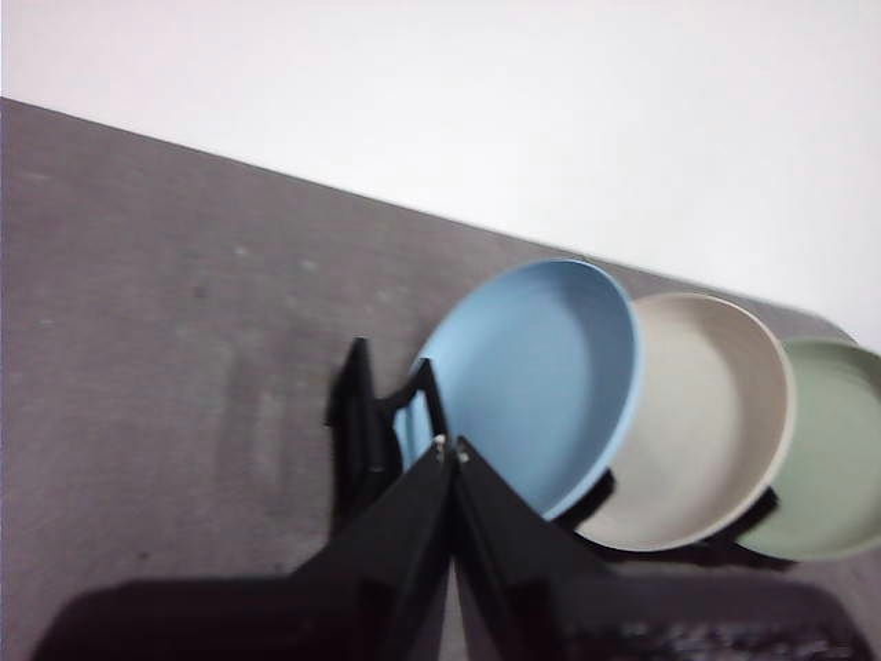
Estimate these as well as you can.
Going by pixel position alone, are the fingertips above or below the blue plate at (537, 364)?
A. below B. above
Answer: A. below
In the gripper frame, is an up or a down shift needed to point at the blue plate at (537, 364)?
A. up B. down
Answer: B. down
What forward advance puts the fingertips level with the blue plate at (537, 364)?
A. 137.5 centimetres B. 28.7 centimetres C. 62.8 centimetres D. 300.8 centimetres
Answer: B. 28.7 centimetres
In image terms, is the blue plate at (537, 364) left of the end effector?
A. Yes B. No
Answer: B. No
